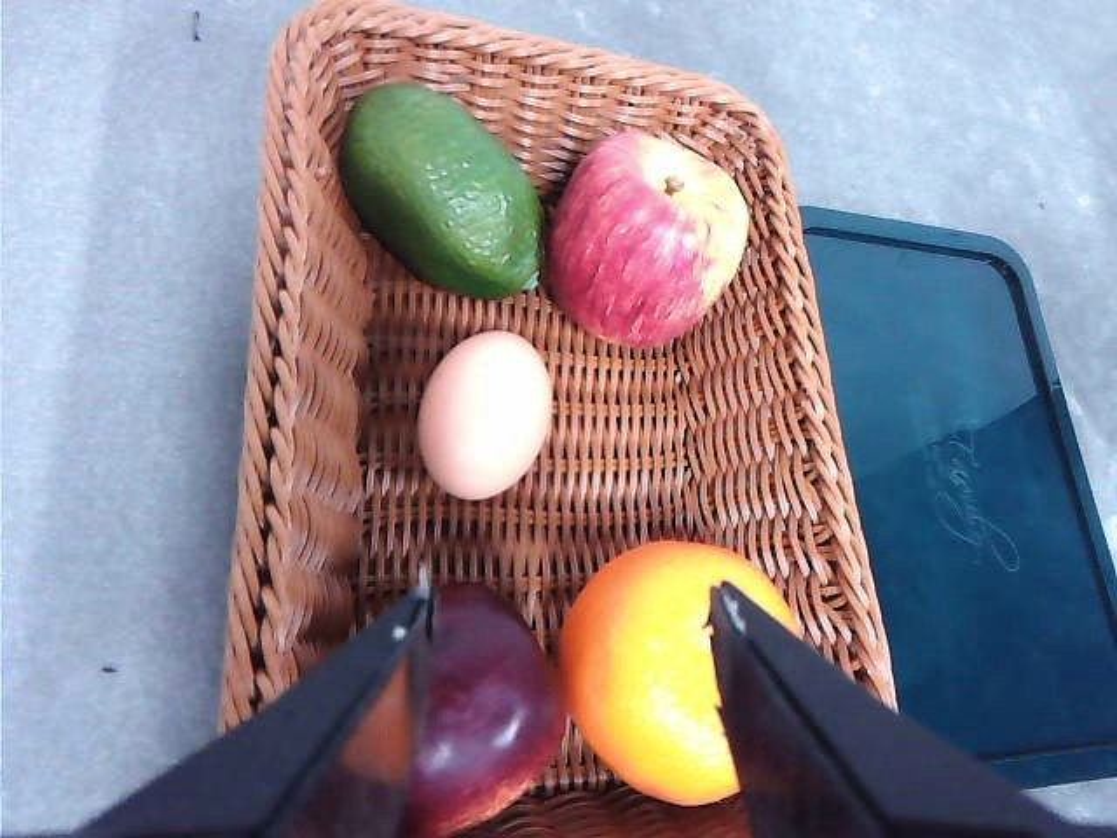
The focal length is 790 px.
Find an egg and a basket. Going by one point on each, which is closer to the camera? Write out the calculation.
Egg: at (484, 414), depth ≈ 25.6 cm
Basket: at (299, 402), depth ≈ 22.8 cm
Comparison: 22.8 < 25.6
Closer: basket
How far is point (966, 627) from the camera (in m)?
0.35
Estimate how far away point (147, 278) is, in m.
0.29
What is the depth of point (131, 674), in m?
0.24
